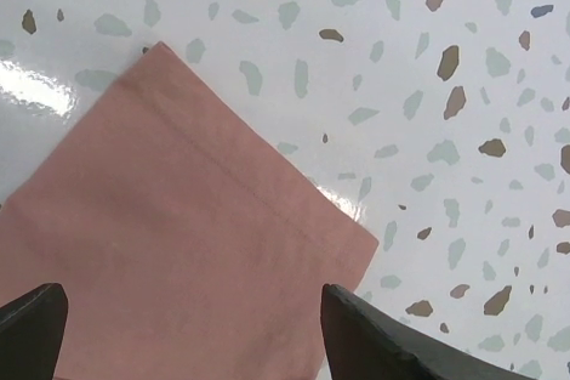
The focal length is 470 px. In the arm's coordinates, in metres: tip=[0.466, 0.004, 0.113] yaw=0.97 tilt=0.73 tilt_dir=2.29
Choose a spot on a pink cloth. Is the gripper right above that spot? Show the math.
Pink cloth: at (192, 248)
Spot straight below the gripper: (156, 236)
Offset right in the image ≈ 0.019 m
Offset up in the image ≈ -0.006 m
Image right, in the arm's axes = (cos(yaw), sin(yaw)) = (cos(0.97), sin(0.97)) = (0.565, 0.825)
Image up, in the arm's axes = (-sin(yaw), cos(yaw)) = (-0.825, 0.565)
Move = offset right × image right + offset up × image up = 0.019 × (0.565, 0.825) + (-0.006) × (-0.825, 0.565) = (0.016, 0.012) m
Goal = tip + move = (0.466, 0.004) + (0.016, 0.012) = (0.482, 0.016) m
Distance to move = √(0.016² + 0.012²) = 0.02000 m
Lined up (within 0.02 m)? 0.02000 ≥ 0.02, so no
